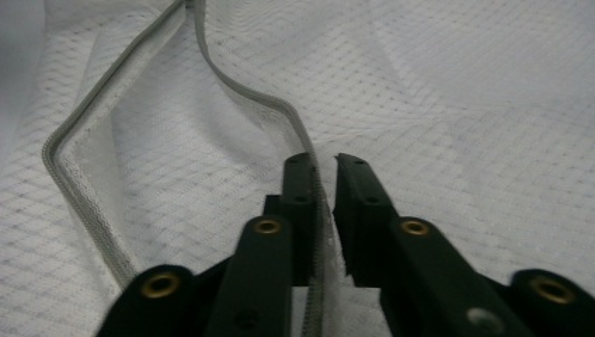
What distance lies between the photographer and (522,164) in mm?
143

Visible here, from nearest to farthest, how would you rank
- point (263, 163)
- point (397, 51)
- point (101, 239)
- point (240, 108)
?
point (101, 239) < point (263, 163) < point (240, 108) < point (397, 51)

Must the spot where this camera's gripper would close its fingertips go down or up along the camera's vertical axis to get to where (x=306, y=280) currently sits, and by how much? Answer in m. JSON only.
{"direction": "down", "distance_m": 0.022}

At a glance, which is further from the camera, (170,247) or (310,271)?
(170,247)

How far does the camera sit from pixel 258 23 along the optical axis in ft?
0.60

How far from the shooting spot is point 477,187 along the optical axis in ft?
0.45

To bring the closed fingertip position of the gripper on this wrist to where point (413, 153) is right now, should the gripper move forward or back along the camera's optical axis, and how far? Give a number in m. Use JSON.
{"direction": "forward", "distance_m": 0.031}

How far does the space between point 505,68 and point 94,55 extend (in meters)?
0.23

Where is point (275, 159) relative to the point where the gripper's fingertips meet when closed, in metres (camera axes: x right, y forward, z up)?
(-0.018, 0.016, 0.010)

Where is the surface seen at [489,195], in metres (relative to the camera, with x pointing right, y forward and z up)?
(0.085, 0.134, -0.012)

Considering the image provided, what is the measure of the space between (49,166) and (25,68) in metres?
0.09

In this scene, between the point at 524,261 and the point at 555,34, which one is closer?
the point at 524,261

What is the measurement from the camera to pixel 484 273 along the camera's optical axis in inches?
4.40

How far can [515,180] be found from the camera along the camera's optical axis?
0.455 ft

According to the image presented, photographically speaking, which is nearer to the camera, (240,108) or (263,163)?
(263,163)

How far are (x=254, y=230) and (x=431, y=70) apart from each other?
15.0 centimetres

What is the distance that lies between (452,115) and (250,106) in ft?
0.34

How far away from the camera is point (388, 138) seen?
0.15 metres

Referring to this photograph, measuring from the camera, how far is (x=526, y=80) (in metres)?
0.17

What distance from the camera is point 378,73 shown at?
168mm

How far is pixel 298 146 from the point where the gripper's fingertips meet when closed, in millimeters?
27

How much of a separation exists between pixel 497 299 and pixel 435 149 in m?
0.11

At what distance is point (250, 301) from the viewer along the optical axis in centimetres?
5.0

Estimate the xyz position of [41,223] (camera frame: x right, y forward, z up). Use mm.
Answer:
(-94, 112, -21)

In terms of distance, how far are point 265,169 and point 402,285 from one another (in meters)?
0.08

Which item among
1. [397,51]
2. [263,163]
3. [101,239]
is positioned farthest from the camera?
[397,51]

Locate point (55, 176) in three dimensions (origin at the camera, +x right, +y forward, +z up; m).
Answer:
(-0.089, 0.112, -0.003)
